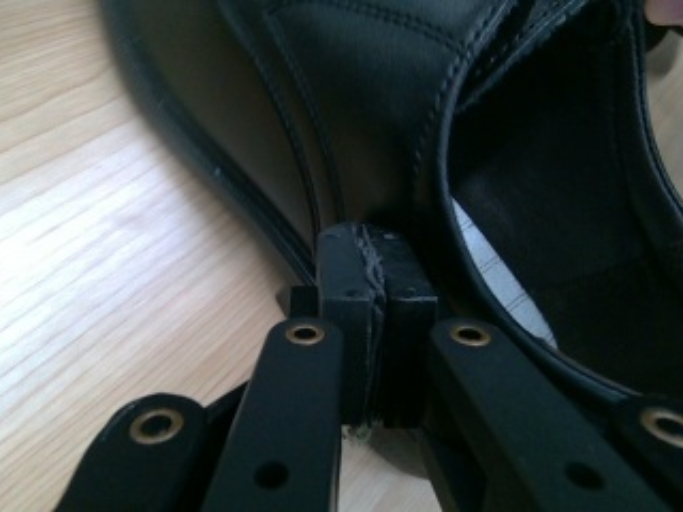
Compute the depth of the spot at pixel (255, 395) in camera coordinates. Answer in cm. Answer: About 6.1cm
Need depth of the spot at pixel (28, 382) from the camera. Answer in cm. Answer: About 12.4cm
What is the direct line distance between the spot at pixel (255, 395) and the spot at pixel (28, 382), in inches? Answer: About 4.0in
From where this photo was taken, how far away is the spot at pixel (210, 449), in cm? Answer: About 6.0cm
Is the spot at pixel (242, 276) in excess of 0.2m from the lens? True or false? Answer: False
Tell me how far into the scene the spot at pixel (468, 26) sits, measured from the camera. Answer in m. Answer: About 0.090m
